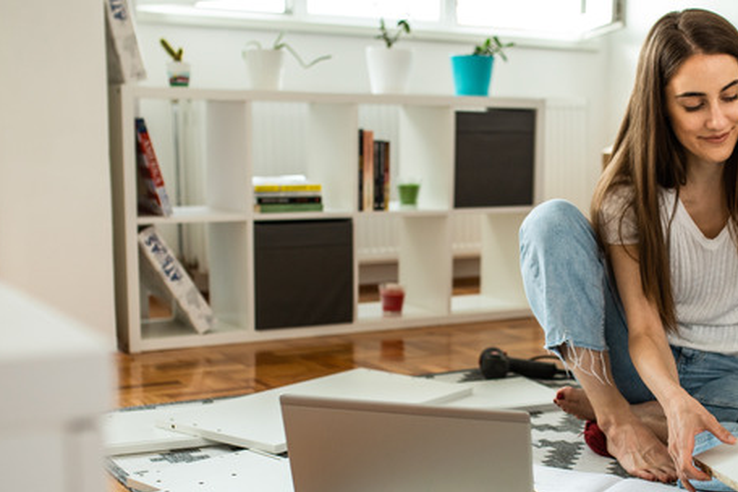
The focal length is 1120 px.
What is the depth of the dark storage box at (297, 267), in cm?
282.4
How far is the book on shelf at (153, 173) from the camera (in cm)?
262.9
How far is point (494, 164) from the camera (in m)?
3.131
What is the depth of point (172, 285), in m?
2.701
